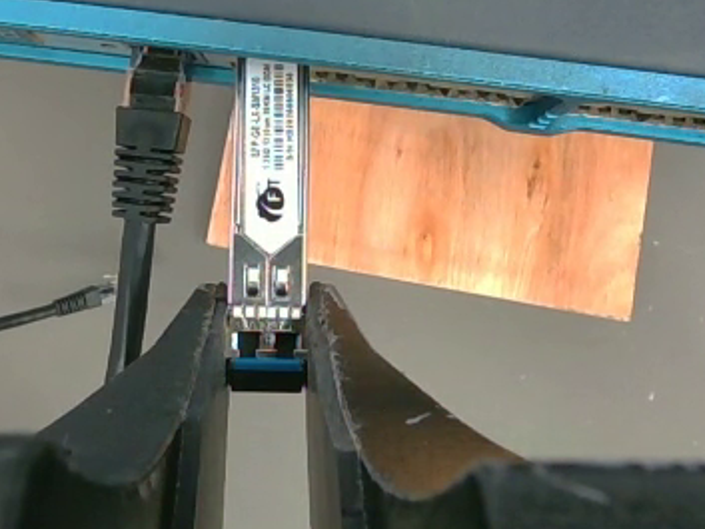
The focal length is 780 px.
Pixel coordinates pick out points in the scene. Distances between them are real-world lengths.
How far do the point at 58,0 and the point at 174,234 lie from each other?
299 mm

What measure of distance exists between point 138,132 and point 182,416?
7.9 cm

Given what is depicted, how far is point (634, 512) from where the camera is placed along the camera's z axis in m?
0.034

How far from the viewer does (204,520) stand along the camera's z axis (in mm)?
86

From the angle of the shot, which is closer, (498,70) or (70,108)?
(498,70)

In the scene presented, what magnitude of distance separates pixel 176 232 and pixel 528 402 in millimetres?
207

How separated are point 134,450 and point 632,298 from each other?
0.386m

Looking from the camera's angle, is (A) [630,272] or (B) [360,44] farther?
(A) [630,272]

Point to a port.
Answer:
(156, 58)

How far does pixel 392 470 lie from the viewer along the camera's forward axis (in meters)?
0.071

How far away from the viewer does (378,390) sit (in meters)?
0.096

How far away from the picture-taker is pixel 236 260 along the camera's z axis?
13.4 cm

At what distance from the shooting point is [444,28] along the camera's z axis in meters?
0.126

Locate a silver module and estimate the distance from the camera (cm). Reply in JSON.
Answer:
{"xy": [268, 182], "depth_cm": 13.5}

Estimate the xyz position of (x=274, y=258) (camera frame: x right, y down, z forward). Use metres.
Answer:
(-0.014, -0.001, 0.135)

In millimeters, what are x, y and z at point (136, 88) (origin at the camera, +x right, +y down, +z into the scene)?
(-42, -35, 148)

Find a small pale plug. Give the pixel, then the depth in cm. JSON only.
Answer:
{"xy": [86, 302], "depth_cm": 41.5}

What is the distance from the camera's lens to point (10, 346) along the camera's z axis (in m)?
0.413

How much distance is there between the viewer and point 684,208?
436 mm

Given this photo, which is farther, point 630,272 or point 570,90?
point 630,272
